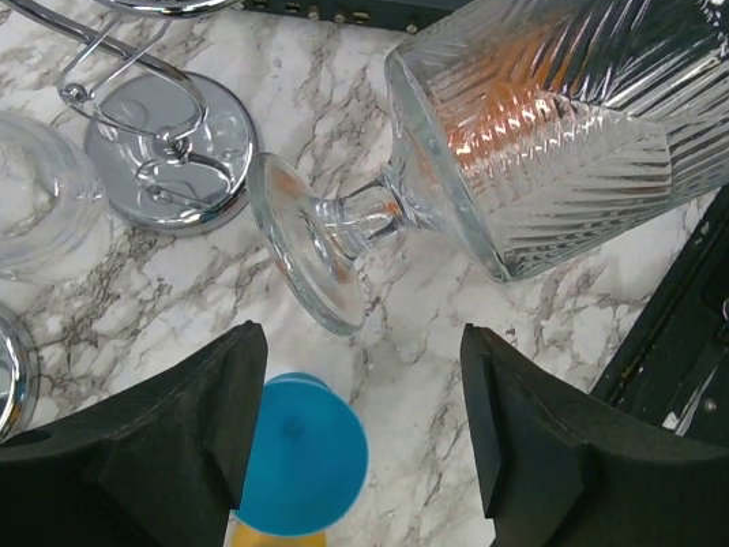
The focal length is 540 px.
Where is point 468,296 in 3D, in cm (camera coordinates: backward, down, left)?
(-48.6, 2.1, -9.5)

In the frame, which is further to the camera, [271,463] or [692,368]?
[692,368]

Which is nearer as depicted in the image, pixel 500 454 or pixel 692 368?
pixel 500 454

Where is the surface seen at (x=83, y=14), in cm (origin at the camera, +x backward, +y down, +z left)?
(-48.6, -23.4, 25.3)

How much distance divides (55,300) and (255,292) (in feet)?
0.53

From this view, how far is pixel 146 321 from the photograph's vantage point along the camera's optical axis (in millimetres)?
450

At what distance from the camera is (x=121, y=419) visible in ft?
0.28

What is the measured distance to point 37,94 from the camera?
47.0 centimetres

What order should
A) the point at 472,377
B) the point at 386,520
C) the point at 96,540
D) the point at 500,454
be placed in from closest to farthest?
the point at 96,540 < the point at 500,454 < the point at 472,377 < the point at 386,520

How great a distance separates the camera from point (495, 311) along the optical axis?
0.49m

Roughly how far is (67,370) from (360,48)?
38.4cm

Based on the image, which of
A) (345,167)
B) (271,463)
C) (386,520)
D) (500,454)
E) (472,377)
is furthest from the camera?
(345,167)

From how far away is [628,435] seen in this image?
73 mm

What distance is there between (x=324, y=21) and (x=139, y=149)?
211 mm

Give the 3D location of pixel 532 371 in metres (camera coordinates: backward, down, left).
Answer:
(-0.107, 0.020, -0.034)

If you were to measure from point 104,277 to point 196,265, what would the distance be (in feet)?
0.25

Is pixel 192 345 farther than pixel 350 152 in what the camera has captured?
No

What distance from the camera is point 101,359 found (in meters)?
0.44

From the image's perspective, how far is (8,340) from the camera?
16.52 inches

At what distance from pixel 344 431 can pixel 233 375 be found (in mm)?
208

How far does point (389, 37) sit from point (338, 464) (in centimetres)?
39.8

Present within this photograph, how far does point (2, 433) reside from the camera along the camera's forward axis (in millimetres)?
410

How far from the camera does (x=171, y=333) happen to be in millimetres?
451
